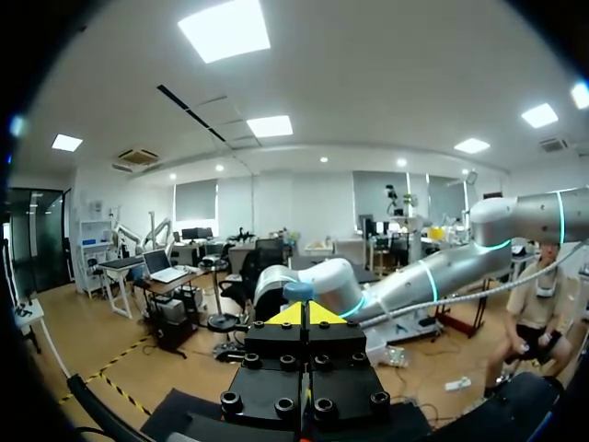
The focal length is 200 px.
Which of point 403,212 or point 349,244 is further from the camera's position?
point 349,244

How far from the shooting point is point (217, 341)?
1.688m

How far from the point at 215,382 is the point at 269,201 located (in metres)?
4.166

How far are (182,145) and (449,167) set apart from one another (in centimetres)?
579.4

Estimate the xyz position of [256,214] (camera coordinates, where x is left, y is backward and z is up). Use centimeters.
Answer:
(121.9, -489.0, 41.3)

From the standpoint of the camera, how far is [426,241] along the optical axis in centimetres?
393.6

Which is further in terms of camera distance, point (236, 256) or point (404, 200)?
point (236, 256)

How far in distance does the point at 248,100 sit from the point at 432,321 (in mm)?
3212

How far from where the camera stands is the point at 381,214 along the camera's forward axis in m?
4.902

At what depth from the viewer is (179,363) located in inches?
47.17

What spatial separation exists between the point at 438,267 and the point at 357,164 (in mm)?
4376

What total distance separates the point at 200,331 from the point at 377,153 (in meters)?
4.055

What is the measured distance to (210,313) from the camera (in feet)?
7.500

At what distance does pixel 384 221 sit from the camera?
4880 millimetres

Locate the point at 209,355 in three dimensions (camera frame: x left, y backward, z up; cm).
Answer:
(89.6, -141.1, -119.0)

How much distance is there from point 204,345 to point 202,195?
14.520ft

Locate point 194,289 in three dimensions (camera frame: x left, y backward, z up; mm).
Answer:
(1489, -2278, -808)

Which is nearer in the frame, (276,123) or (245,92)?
(245,92)

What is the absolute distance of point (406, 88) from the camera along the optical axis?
57.53 inches

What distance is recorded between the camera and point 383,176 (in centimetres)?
486.6

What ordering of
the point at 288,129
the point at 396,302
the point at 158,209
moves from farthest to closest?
the point at 158,209
the point at 288,129
the point at 396,302

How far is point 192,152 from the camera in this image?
120.82 inches

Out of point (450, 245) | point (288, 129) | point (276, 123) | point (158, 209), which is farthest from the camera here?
point (158, 209)
